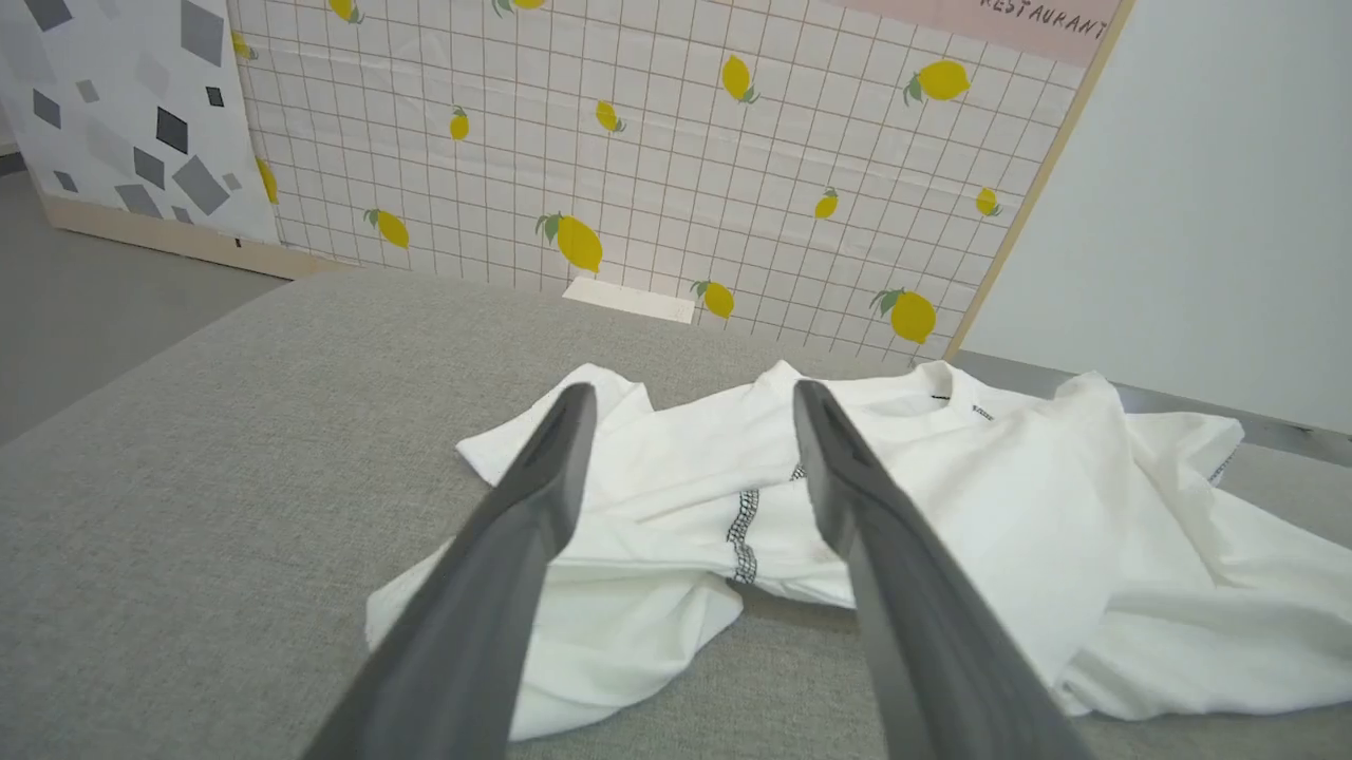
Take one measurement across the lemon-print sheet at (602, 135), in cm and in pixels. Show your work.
Real span: about 124.5 cm
Edges: (239, 66), (1016, 214)
Span in pixels = sqrt((1016 - 239)^2 + (214 - 66)^2) = 791 px
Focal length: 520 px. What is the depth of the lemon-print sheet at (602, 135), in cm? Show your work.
Distance = focal length * real span / span in pixels = 520 * 124.5 / 791 = 81.8 cm
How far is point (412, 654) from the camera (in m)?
0.057
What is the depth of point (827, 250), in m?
0.854
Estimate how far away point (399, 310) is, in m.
0.368
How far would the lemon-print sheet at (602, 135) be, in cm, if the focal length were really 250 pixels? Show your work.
Distance = focal length * real span / span in pixels = 250 * 124.5 / 791 = 39.3 cm
